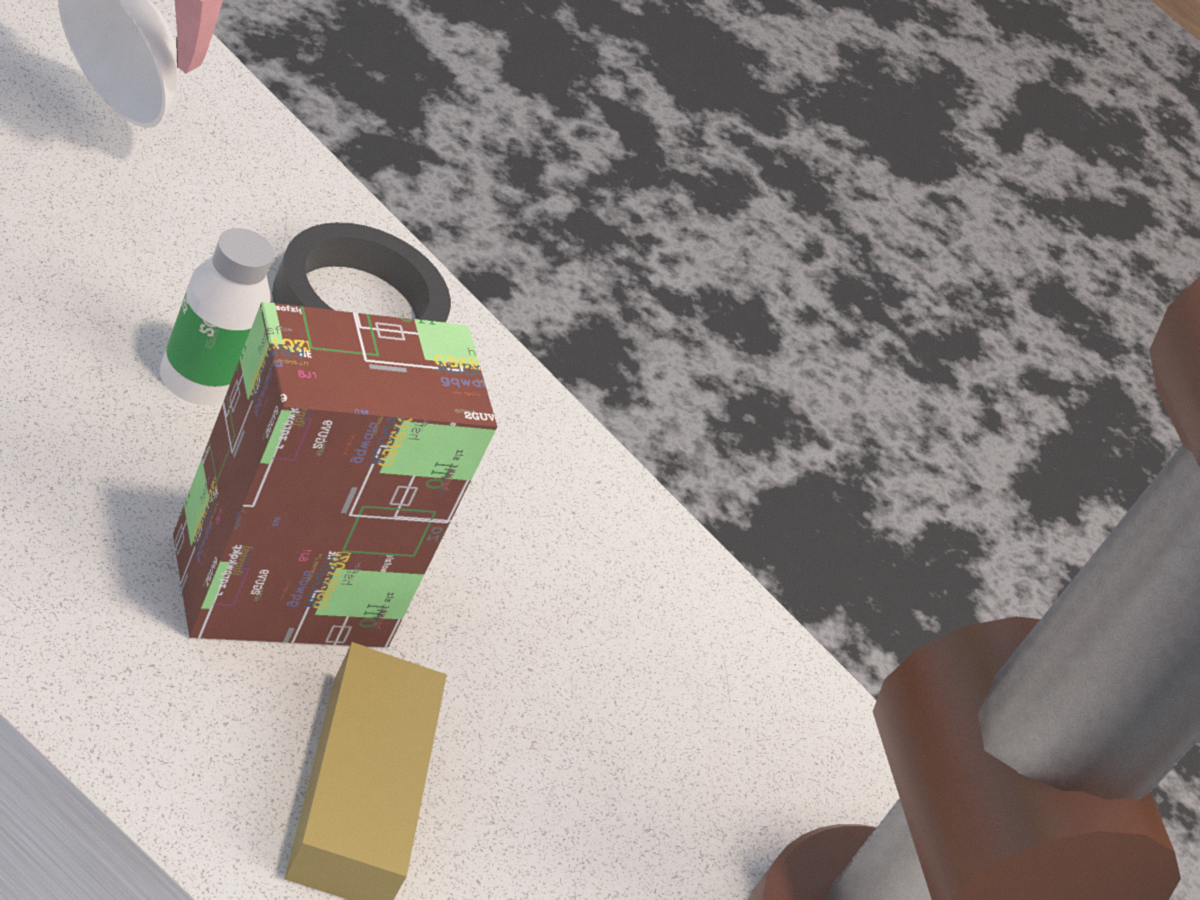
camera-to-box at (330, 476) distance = 4 feet
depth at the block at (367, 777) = 4 feet
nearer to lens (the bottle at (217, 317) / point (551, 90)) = The bottle at (217, 317)
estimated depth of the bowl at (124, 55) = 5 feet
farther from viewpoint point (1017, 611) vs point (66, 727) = Point (1017, 611)
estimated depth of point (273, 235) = 5 feet
